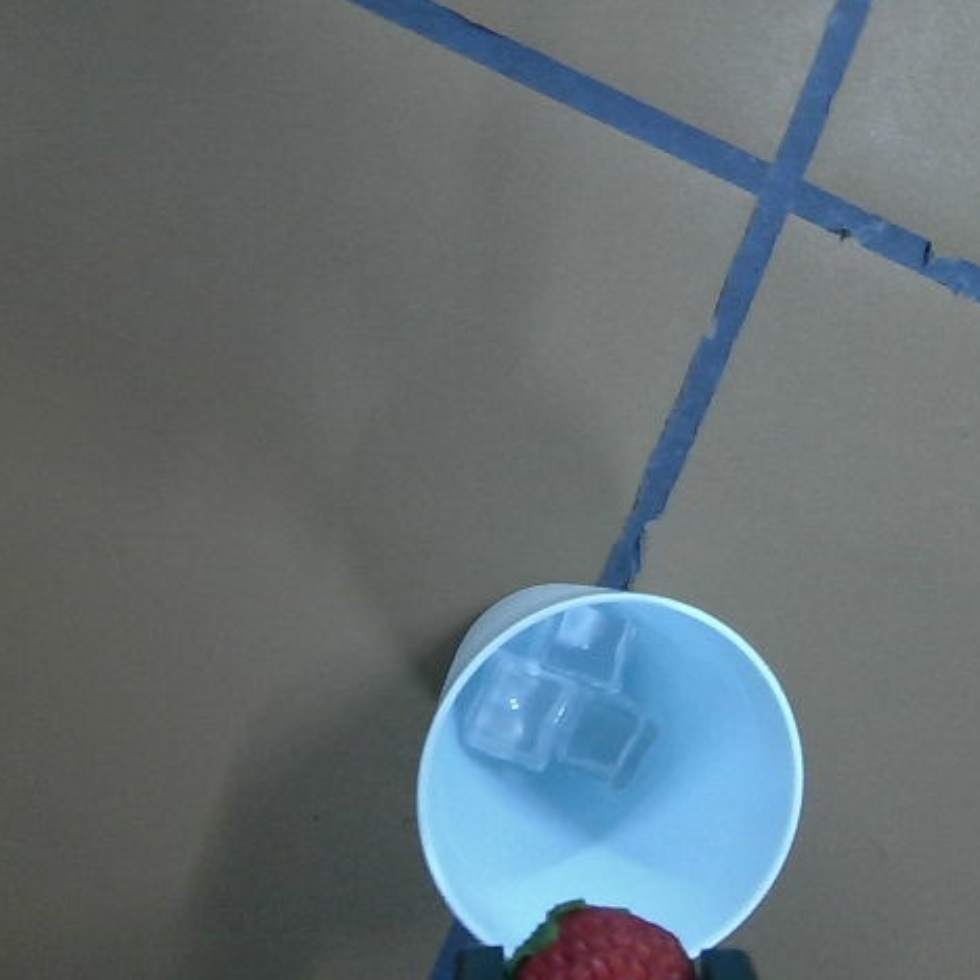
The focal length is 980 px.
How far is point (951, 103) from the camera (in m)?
0.281
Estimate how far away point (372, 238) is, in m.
0.261
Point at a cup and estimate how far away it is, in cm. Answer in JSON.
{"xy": [611, 760], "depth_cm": 26.5}
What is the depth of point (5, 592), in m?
0.253
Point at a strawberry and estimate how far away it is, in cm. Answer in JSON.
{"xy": [584, 943], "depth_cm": 15.5}
